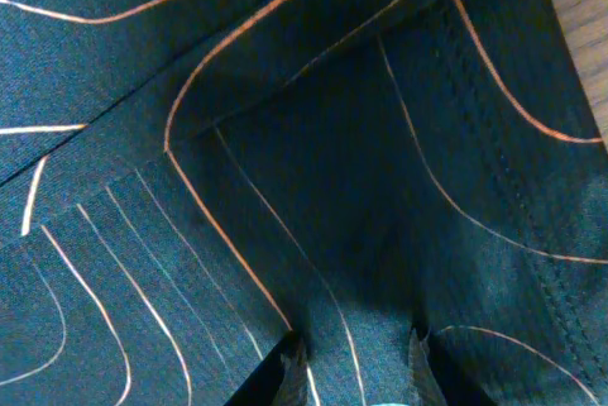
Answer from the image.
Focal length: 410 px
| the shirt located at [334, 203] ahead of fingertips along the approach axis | 0.005m |
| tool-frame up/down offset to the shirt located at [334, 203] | 0.038m up |
